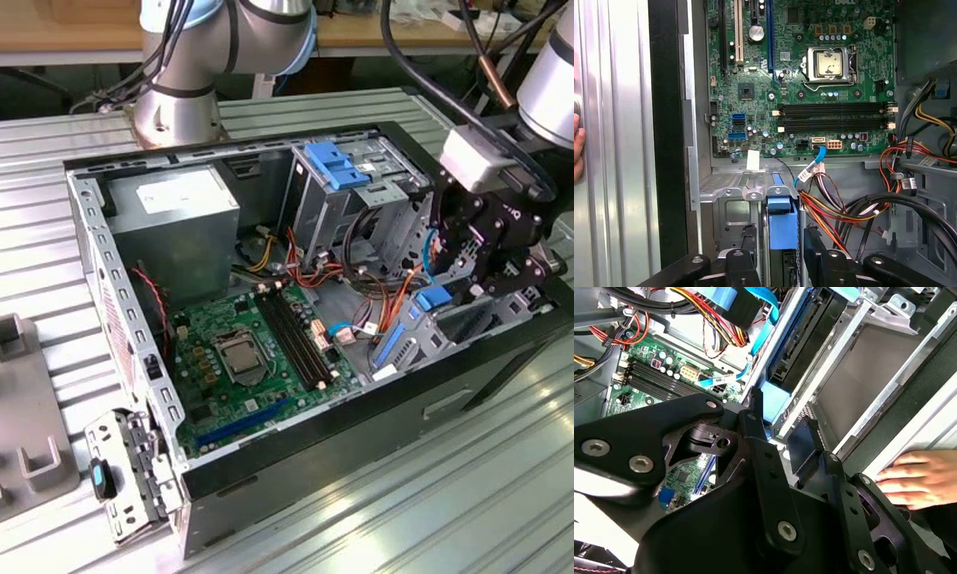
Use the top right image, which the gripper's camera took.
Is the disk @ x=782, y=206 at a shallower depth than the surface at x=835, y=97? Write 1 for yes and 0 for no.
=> 1
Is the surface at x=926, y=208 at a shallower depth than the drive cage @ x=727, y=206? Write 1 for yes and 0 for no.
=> 1
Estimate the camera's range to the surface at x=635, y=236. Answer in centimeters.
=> 33.6 cm.
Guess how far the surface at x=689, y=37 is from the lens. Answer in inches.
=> 6.4 in.
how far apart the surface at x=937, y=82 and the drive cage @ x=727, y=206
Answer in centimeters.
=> 33.6 cm.
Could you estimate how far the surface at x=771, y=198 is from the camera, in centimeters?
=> 17.7 cm.
